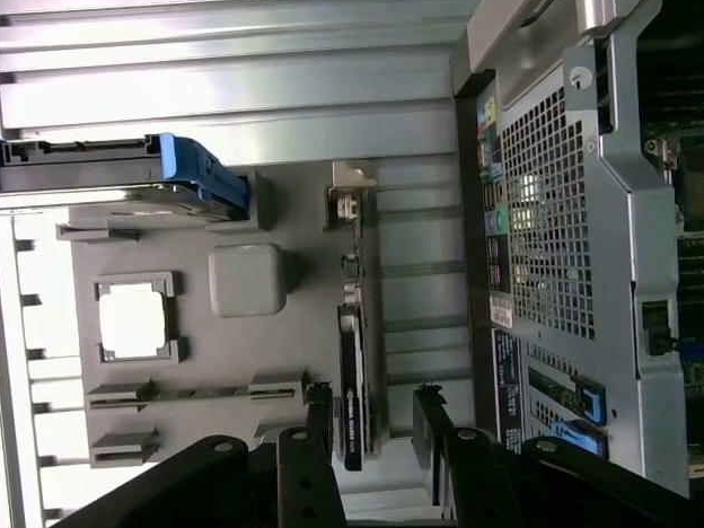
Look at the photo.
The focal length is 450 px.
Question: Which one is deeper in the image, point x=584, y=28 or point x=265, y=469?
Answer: point x=584, y=28

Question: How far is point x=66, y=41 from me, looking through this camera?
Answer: 0.316 m

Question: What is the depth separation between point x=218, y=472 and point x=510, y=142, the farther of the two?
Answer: 0.164 m

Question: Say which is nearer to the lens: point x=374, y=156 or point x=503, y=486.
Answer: point x=503, y=486

